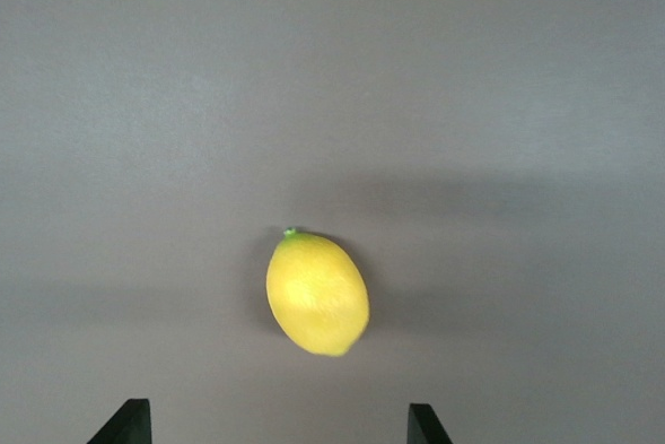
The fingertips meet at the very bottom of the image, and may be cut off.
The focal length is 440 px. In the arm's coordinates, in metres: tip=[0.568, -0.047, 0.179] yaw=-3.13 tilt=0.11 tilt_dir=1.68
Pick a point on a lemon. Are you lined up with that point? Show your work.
Lemon: at (317, 294)
Spot straight below the gripper: (289, 314)
Gap right in the picture ≈ 0.019 m
Gap up in the picture ≈ 0.014 m
Picture right, in the arm's axes = (cos(yaw), sin(yaw)) = (cos(-3.13), sin(-3.13)) = (-1.000, -0.012)
Picture up, in the arm's axes = (-sin(yaw), cos(yaw)) = (0.012, -1.000)
Move = gap right × picture right + gap up × picture up = 0.019 × (-1.000, -0.012) + 0.014 × (0.012, -1.000) = (-0.019, -0.014) m
Goal = tip + move = (0.568, -0.047) + (-0.019, -0.014) = (0.549, -0.061) m
Distance to move = √((-0.019)² + (-0.014)²) = 0.024 m
Lined up (within 0.02 m)? 0.024 ≥ 0.02, so no
